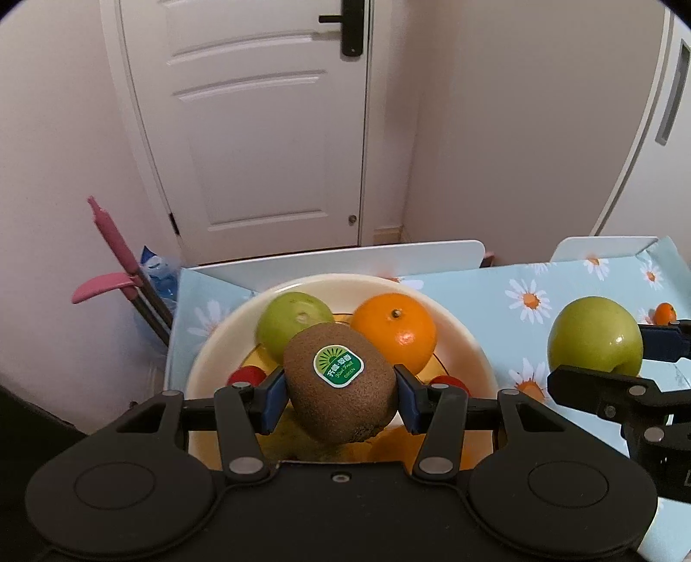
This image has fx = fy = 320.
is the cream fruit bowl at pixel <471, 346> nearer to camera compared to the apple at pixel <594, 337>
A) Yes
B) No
B
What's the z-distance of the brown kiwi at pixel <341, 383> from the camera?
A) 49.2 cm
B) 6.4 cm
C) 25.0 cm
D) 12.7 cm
D
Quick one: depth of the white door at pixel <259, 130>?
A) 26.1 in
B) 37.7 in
B
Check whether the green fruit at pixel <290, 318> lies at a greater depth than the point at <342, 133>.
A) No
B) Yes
A
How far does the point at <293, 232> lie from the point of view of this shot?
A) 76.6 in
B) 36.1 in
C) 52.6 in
C
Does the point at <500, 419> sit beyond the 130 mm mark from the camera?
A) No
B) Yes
A
